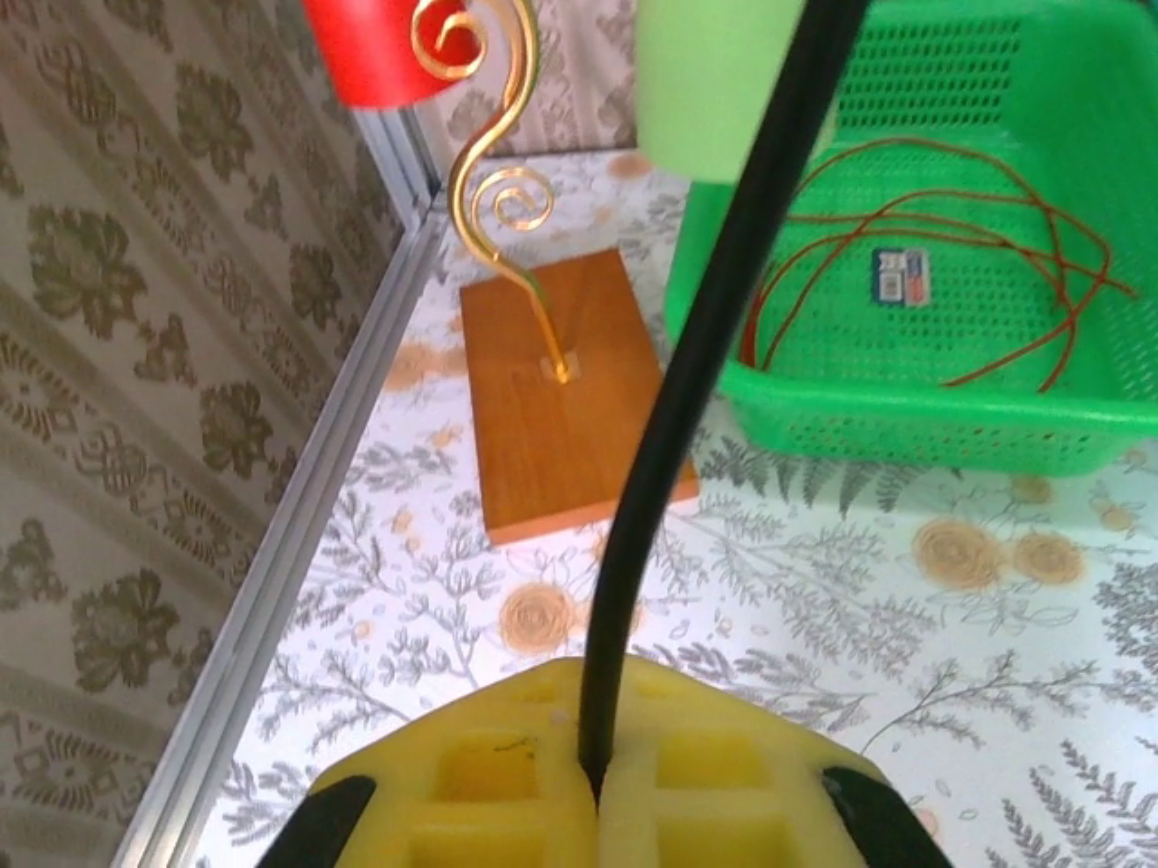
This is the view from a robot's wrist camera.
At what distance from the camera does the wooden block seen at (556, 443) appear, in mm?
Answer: 415 mm.
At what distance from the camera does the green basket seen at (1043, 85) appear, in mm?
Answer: 495 mm.
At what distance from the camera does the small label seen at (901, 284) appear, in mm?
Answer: 459 mm.
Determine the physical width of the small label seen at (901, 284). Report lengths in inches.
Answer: 1.4 in.
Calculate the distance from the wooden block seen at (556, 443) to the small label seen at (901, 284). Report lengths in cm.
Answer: 25.1 cm.
